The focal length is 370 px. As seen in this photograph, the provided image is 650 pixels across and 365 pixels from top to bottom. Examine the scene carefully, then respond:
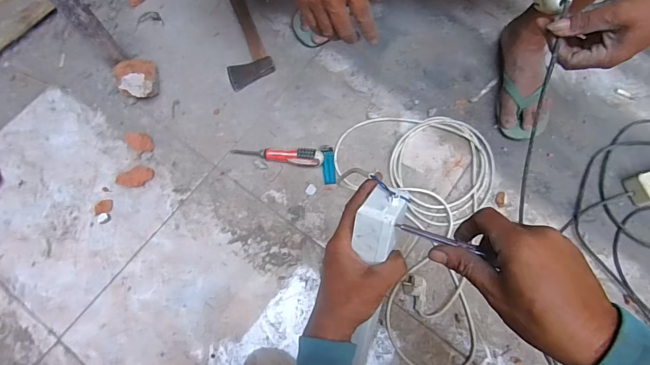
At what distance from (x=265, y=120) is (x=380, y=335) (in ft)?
1.526

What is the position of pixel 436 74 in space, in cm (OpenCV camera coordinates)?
(24.0, -23.3, 80.6)

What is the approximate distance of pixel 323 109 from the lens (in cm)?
77.8

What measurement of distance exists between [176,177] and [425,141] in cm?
49.8

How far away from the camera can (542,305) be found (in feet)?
0.838

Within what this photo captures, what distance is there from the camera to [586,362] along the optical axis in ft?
0.794

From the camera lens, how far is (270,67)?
795 mm

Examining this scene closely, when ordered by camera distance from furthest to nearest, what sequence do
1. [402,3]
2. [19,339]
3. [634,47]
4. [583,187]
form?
1. [402,3]
2. [583,187]
3. [19,339]
4. [634,47]

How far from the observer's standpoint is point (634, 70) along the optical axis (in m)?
0.802

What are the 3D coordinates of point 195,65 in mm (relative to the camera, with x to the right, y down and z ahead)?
(-281, -254, 809)

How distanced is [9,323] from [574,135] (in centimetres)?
110.8

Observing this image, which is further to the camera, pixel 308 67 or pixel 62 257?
pixel 308 67

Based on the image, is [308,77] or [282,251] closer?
[282,251]

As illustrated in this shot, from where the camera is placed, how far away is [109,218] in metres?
0.700

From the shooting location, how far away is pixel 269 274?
0.676 meters

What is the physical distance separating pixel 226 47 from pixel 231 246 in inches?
17.19

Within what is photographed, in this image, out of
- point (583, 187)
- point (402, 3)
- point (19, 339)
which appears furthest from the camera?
point (402, 3)

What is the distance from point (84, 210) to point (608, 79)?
3.604ft

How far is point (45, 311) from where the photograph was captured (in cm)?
65.5

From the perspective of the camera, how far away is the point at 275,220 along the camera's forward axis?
0.708m

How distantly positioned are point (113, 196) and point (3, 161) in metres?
0.239

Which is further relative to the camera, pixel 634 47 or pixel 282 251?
pixel 282 251

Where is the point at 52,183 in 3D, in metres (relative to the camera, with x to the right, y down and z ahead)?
(-0.528, 0.001, 0.725)
